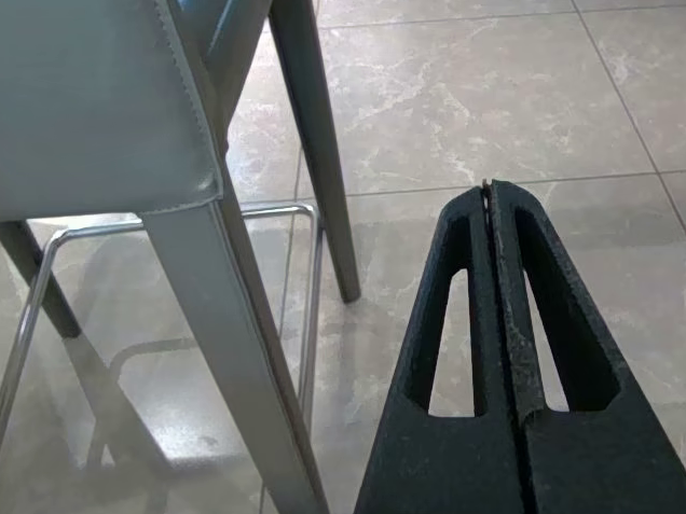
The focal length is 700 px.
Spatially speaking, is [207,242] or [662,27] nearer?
[207,242]

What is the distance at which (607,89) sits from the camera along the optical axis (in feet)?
4.17

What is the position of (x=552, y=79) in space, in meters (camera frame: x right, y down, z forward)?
(0.413, -0.350, 1.317)

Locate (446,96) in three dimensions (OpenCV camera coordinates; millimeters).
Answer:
(200, -309, 1316)

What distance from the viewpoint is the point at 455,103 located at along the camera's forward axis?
1.29m

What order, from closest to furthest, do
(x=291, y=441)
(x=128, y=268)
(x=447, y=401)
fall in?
(x=291, y=441) → (x=447, y=401) → (x=128, y=268)

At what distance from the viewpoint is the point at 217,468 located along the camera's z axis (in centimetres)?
83.3

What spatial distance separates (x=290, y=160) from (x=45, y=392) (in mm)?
534

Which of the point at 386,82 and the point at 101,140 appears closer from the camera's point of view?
the point at 101,140

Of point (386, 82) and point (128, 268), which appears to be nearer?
point (128, 268)

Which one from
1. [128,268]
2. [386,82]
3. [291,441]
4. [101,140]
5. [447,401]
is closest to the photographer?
[101,140]

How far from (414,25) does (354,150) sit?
469 millimetres

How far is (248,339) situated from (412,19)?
1.30 m

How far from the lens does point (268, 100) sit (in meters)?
1.39

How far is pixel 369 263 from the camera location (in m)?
1.03

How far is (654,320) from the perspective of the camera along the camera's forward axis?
0.88 metres

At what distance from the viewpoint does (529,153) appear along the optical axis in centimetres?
116.2

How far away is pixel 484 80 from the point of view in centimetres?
134.5

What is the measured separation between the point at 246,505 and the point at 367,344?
24.8cm

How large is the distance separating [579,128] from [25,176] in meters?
1.05

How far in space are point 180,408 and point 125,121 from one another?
654mm

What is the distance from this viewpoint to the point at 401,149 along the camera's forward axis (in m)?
1.22

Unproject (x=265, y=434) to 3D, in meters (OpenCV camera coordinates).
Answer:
(-0.049, 0.117, 0.474)
